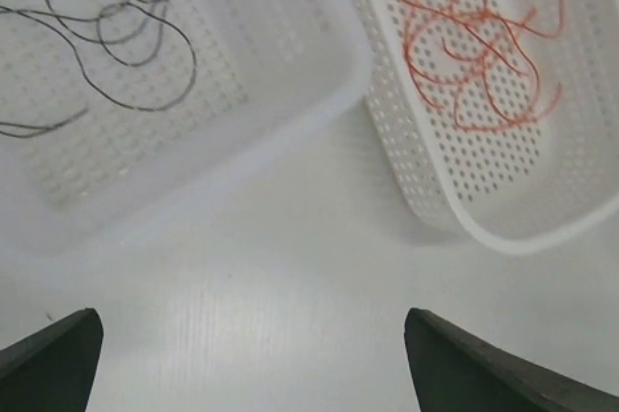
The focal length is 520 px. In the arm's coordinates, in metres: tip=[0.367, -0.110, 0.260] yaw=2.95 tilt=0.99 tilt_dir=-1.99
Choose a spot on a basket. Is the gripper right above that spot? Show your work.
Basket: at (524, 189)
Going straight down, the gripper lands at: (148, 305)
Gap right in the image ≈ 0.357 m
Gap up in the image ≈ 0.109 m
Image right, in the arm's axes = (cos(yaw), sin(yaw)) = (cos(2.95), sin(2.95)) = (-0.982, 0.190)
Image up, in the arm's axes = (-sin(yaw), cos(yaw)) = (-0.190, -0.982)
Move = gap right × image right + gap up × image up = 0.357 × (-0.982, 0.190) + 0.109 × (-0.190, -0.982) = (-0.371, -0.039) m
Goal = tip + move = (0.367, -0.110) + (-0.371, -0.039) = (-0.004, -0.149) m
Distance to move = √((-0.371)² + (-0.039)²) = 0.373 m
Lined up (within 0.02 m)? 0.373 ≥ 0.02, so no
